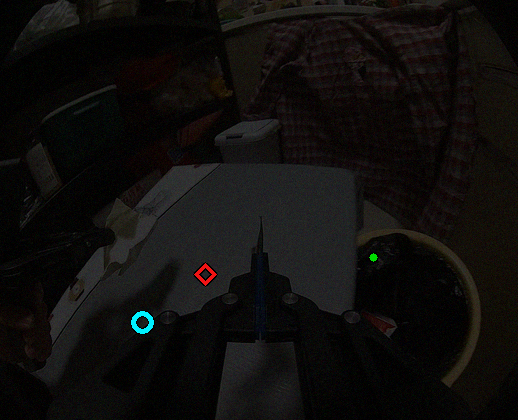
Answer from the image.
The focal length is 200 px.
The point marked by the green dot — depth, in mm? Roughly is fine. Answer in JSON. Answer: {"result_mm": 234}
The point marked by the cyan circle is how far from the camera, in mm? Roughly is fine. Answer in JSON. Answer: {"result_mm": 197}
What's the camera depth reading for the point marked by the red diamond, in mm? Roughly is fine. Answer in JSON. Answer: {"result_mm": 253}
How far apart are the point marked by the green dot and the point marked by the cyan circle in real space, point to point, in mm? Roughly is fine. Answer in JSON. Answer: {"result_mm": 320}
